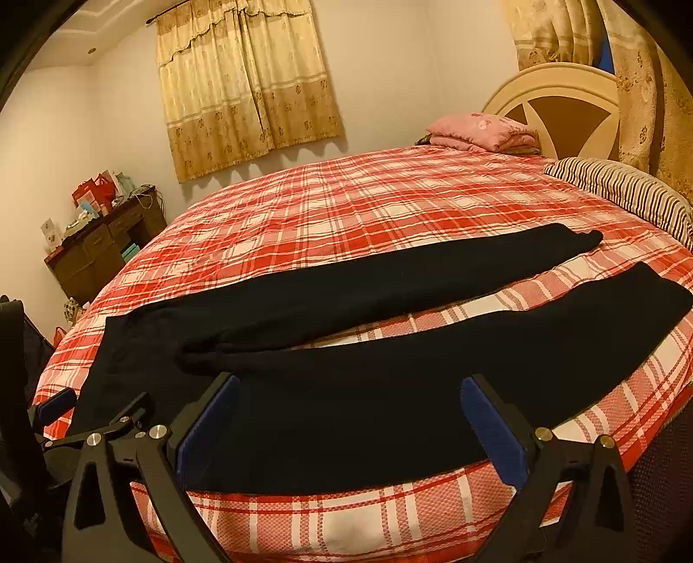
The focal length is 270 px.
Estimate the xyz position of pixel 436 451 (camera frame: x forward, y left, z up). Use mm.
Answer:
(163, -64, -112)

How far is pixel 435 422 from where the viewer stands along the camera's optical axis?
0.180m

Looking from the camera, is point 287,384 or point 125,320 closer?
point 287,384

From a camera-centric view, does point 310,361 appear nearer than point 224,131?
Yes

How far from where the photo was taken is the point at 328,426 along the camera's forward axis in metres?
0.194

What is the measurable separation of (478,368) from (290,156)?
230.8cm

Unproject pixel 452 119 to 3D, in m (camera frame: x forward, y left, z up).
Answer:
(1.158, -0.577, 0.987)

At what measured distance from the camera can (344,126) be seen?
1932 millimetres

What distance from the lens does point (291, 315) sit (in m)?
0.287

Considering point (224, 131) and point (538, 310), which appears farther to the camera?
point (224, 131)

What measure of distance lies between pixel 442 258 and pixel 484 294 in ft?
0.297

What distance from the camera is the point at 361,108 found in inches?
72.76

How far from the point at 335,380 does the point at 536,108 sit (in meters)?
1.605

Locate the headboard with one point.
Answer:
(559, 108)

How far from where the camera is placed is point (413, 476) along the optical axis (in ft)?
0.504

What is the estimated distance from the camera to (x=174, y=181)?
1930 mm

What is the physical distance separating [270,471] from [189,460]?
5.33 inches

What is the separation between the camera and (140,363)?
10.78 inches
